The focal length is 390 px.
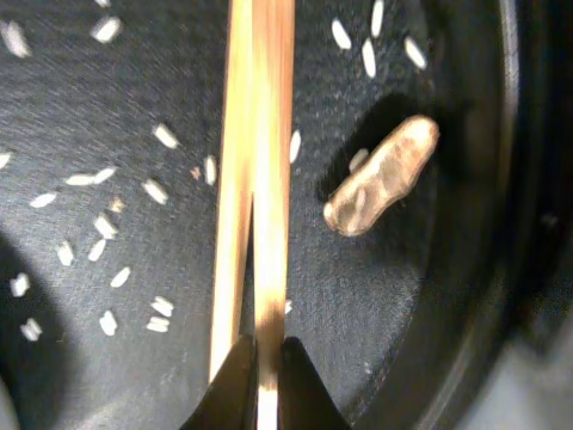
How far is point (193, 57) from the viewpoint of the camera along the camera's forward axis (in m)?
0.09

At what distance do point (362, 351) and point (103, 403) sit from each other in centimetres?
9.3

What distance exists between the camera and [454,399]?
0.380ft

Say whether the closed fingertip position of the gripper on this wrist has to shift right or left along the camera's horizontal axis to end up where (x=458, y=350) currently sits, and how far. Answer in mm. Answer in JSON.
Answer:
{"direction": "right", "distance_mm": 54}

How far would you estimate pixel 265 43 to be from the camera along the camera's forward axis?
0.08m

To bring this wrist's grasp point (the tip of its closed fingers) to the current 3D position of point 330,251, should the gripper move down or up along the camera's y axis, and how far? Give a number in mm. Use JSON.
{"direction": "up", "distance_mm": 25}

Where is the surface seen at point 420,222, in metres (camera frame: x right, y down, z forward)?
(0.034, 0.002, 0.102)

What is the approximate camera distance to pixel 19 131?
0.09m

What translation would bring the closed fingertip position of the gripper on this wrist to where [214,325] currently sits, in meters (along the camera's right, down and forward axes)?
(-0.016, -0.001, 0.024)

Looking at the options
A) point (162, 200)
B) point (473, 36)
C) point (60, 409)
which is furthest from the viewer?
point (60, 409)

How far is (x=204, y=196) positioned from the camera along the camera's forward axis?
3.98 inches

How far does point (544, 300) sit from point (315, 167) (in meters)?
0.06

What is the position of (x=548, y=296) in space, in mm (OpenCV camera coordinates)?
(60, 19, 93)

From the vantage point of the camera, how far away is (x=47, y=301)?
11.5 cm

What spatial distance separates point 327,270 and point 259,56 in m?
0.06

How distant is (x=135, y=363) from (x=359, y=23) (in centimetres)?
12.0

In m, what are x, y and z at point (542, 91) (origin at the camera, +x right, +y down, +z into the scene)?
(0.055, -0.027, 0.087)

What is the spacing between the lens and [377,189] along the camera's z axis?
95mm

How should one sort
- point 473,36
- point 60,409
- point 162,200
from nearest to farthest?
point 473,36, point 162,200, point 60,409

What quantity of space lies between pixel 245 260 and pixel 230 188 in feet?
0.07

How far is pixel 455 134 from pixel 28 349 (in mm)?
144

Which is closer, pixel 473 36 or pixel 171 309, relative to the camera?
pixel 473 36

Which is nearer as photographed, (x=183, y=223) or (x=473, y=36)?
(x=473, y=36)

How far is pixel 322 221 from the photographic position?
10.3 cm

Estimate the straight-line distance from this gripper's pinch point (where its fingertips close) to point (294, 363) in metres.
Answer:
0.02

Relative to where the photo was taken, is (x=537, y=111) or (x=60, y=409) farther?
(x=60, y=409)

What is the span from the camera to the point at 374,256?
10.7 centimetres
